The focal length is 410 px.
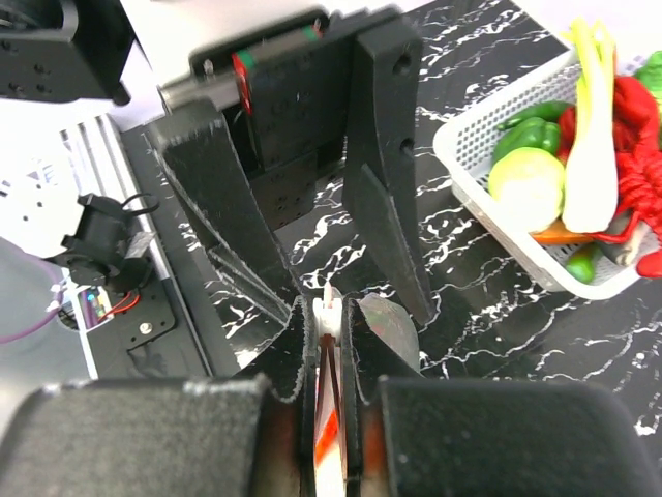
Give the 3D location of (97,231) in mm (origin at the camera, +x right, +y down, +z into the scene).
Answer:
(-251, -23, 424)

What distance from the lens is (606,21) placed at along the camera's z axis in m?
0.604

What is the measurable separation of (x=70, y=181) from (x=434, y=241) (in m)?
0.553

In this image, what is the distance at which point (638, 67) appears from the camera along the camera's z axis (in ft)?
1.719

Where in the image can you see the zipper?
(329, 430)

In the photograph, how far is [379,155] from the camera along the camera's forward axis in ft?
0.495

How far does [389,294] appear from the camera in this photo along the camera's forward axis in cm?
51.9

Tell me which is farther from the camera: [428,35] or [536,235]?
[428,35]

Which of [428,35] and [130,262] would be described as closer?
[130,262]

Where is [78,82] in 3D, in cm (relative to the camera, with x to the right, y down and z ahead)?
(-12.2, -8.1, 19.0)

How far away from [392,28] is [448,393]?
5.07 inches

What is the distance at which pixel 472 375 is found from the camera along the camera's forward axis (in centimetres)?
47.3

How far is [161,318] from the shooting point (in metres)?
0.513

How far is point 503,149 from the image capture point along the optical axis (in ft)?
1.724

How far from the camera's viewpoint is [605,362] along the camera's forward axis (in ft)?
1.542

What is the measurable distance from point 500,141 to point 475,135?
0.135ft

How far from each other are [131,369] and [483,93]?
2.137ft

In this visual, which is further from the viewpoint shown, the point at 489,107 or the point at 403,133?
the point at 489,107
